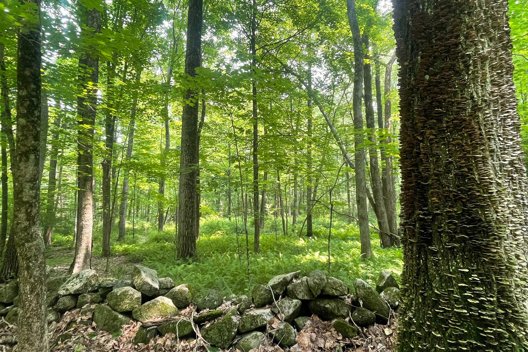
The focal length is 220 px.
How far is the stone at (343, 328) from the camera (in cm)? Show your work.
Edges: (332, 322), (356, 336)
Physical size: about 37.4 cm
Size in pixels = sqrt((356 - 332)^2 + (336 - 322)^2) = 28 px
Distance = focal length * physical size / size in pixels = 220 * 37.4 / 28 = 293.9 cm
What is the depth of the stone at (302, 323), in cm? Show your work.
Edges: (294, 325), (311, 319)
Physical size: about 25.9 cm
Size in pixels = sqrt((311 - 294)^2 + (325 - 319)^2) = 18 px
Distance = focal length * physical size / size in pixels = 220 * 25.9 / 18 = 316.6 cm
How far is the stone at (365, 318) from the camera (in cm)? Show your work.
Edges: (351, 316), (375, 316)
Physical size: about 33.1 cm
Size in pixels = 375 - 351 = 24 px
Distance = focal length * physical size / size in pixels = 220 * 33.1 / 24 = 303.4 cm
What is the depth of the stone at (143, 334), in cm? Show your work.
Edges: (135, 335), (156, 335)
Physical size: about 30.4 cm
Size in pixels = 156 - 135 = 21 px
Distance = focal length * physical size / size in pixels = 220 * 30.4 / 21 = 318.5 cm
